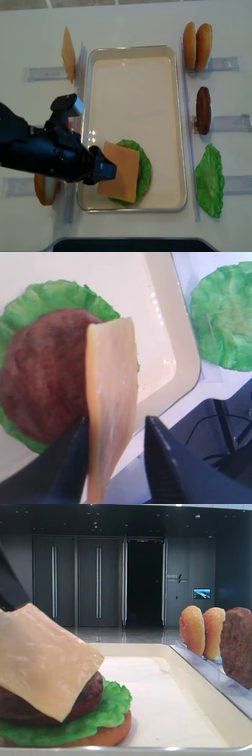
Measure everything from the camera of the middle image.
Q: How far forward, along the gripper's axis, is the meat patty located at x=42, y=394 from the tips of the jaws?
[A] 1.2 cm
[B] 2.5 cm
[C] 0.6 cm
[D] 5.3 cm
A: [B] 2.5 cm
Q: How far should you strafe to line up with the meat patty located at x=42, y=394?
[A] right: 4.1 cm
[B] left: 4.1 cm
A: [B] left: 4.1 cm
